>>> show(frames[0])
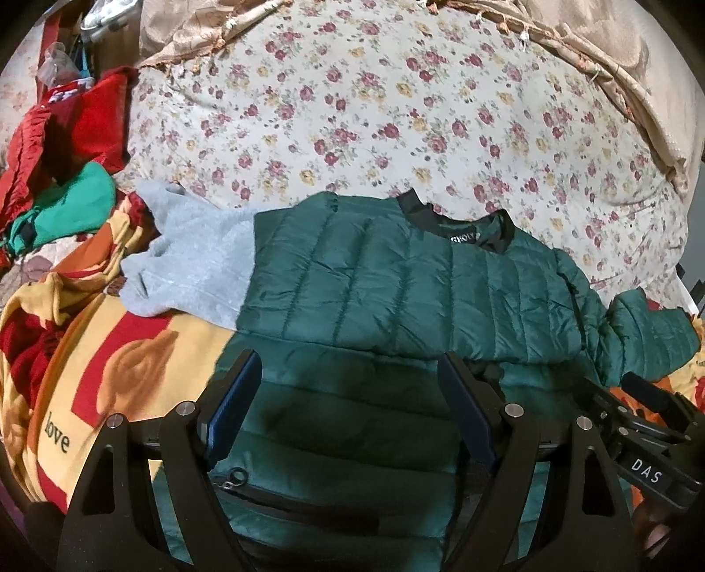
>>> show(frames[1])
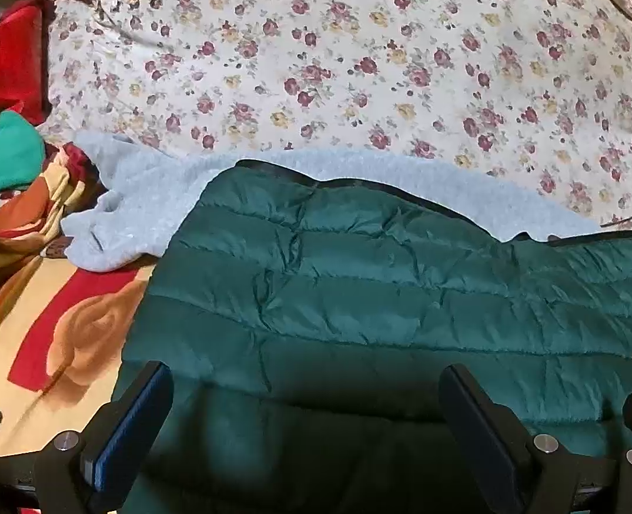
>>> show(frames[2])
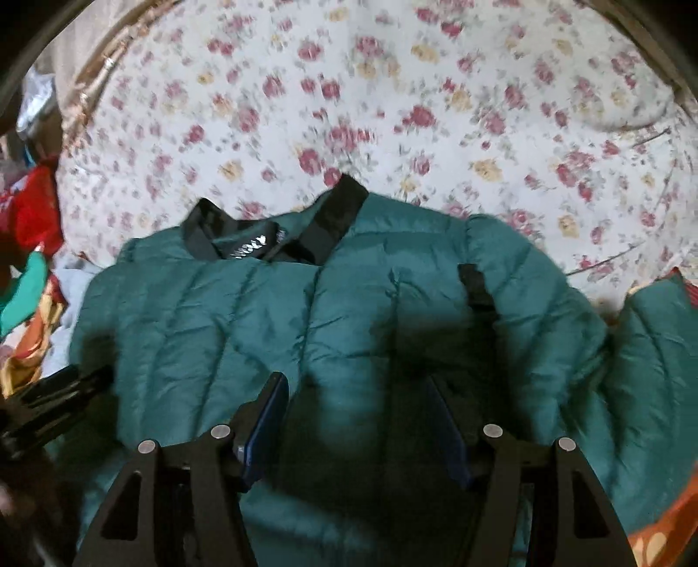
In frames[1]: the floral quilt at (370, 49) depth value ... 45 centimeters
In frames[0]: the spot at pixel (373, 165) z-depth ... 38 centimeters
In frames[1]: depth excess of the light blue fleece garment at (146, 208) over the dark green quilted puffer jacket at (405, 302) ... 24 centimeters
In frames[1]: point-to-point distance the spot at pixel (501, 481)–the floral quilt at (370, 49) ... 52 centimeters
